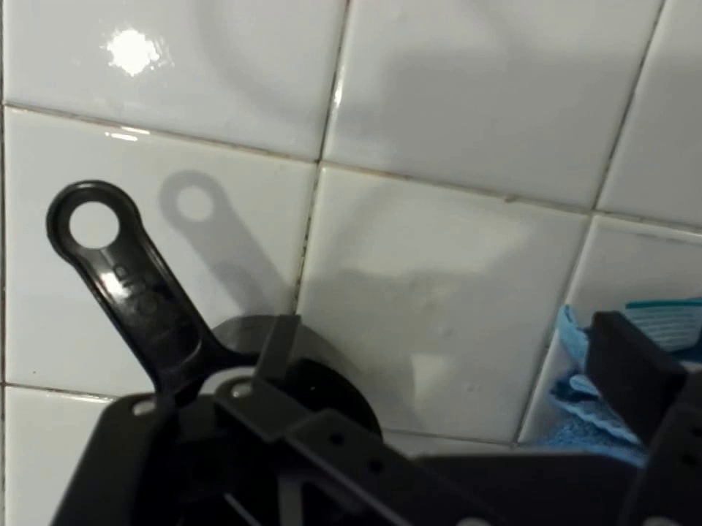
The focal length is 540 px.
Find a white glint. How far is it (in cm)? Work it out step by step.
Location: (134, 53)
Endpoints: (119, 67), (145, 36)
Size in the image = sqrt((145 - 119)^2 + (67 - 36)^2) = 40 px
True size ≈ 1.3 cm
Depth = focal length * true size / size in the image = 540 * 1.3 / 40 = 17.6 cm
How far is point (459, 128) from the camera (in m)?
0.198
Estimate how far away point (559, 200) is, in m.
0.210
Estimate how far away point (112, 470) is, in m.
0.090
